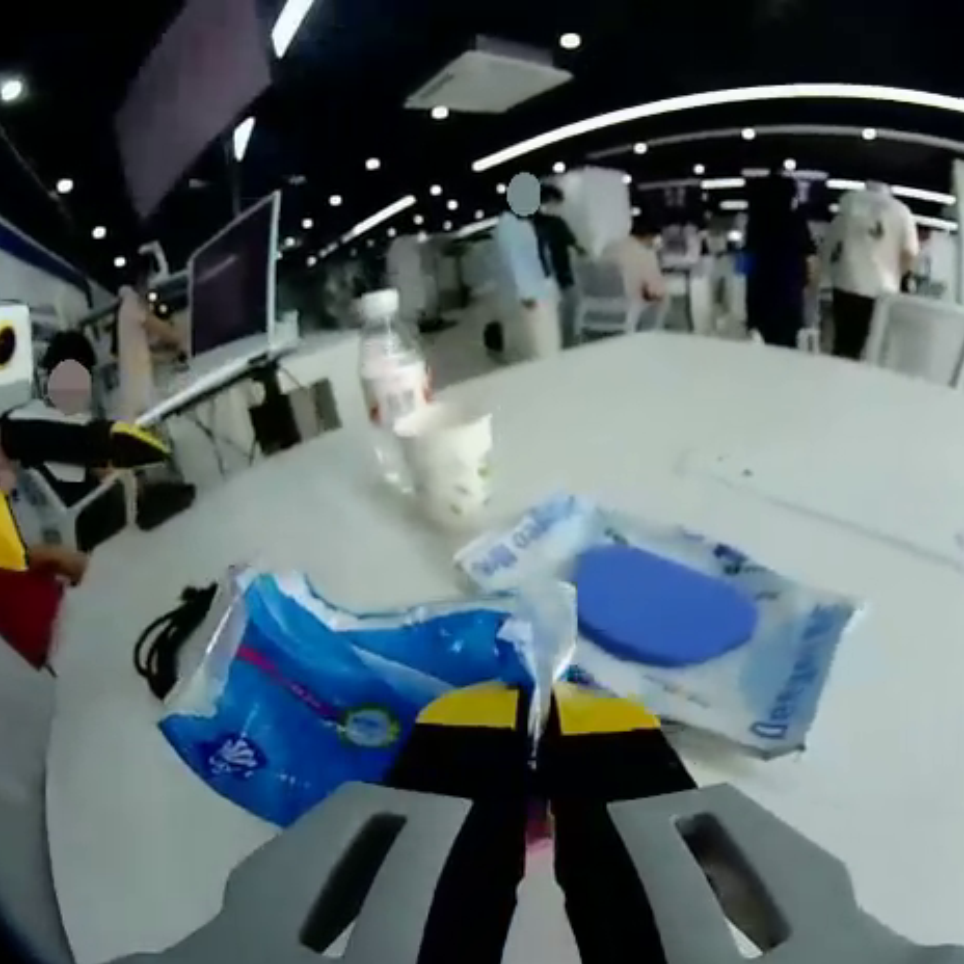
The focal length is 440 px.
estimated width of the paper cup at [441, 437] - 6 cm.
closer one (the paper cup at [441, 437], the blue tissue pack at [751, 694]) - The blue tissue pack.
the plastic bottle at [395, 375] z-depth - 33 cm.
